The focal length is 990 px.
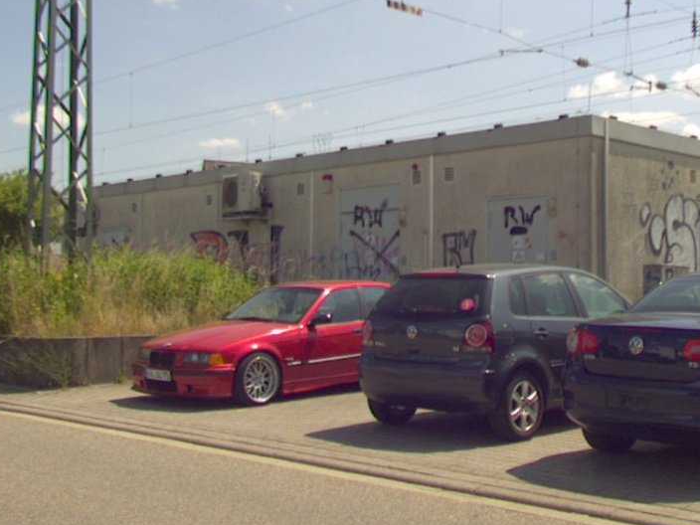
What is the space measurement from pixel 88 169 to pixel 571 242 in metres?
7.09

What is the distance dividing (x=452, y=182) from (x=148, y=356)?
20.9 ft

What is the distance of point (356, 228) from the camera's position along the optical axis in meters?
17.4

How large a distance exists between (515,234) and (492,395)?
7177 millimetres

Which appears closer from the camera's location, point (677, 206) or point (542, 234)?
point (542, 234)

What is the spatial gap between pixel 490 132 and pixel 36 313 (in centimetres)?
705

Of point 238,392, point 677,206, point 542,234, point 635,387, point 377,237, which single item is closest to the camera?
point 635,387

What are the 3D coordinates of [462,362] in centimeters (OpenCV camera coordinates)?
(93, 79, 804)

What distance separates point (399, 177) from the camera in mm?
16611

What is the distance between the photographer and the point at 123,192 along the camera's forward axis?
76.5 feet

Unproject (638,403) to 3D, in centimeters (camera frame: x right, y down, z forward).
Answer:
(196, 92, 663)

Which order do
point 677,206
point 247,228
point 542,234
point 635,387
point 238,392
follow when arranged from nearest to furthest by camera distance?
point 635,387
point 238,392
point 542,234
point 677,206
point 247,228

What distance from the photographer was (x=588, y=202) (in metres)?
13.9

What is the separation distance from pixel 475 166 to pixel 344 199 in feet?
10.1

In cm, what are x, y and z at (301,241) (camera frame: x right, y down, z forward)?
(-86, -38, 1847)

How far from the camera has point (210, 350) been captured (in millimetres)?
10506

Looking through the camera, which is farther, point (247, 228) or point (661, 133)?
point (247, 228)

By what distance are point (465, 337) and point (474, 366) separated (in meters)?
0.25

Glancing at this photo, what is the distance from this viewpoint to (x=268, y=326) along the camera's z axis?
36.9ft

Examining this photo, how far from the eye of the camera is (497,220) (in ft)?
49.4

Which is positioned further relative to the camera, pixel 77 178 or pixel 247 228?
pixel 247 228

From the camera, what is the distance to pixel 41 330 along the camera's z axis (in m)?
12.6

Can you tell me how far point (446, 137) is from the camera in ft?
51.5
